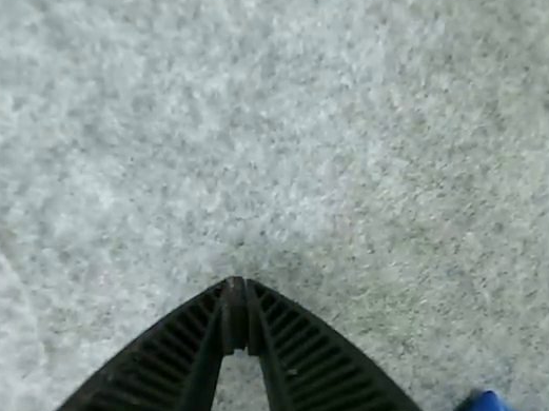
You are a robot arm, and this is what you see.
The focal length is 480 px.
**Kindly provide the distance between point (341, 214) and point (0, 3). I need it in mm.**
85

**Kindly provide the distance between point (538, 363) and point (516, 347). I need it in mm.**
10

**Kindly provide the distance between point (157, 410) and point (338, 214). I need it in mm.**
61

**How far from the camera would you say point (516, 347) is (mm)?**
139

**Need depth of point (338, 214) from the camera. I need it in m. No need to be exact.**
0.12

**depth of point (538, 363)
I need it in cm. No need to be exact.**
14

